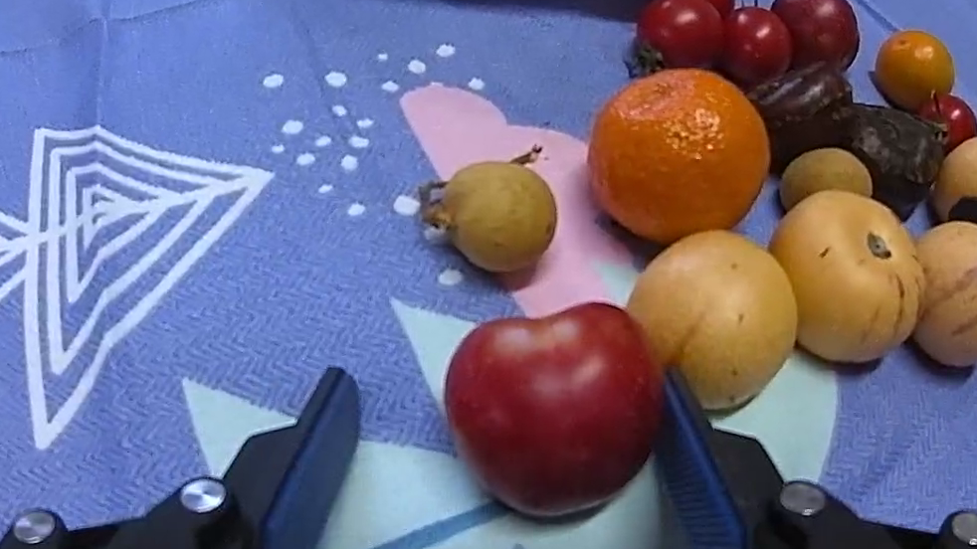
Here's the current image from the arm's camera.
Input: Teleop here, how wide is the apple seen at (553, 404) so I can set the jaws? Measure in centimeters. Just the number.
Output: 3.7
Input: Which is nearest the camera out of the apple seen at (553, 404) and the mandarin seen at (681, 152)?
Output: apple
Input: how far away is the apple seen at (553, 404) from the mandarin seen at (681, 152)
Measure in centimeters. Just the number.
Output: 6.8
